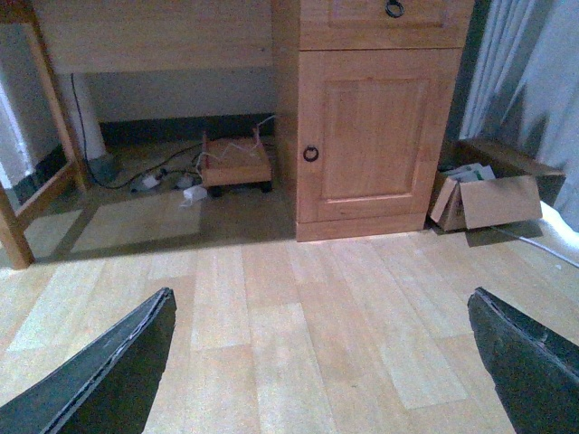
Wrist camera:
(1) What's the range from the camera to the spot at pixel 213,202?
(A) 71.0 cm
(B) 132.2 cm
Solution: B
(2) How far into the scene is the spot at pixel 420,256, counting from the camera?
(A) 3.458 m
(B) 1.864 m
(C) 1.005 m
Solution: C
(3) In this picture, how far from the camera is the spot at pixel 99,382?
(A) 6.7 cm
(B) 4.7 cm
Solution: A
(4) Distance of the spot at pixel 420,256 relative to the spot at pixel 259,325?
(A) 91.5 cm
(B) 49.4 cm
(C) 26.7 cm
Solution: B
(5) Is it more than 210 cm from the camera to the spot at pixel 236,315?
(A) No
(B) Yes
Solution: A
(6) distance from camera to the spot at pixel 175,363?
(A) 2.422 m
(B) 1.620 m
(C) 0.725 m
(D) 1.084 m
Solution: C
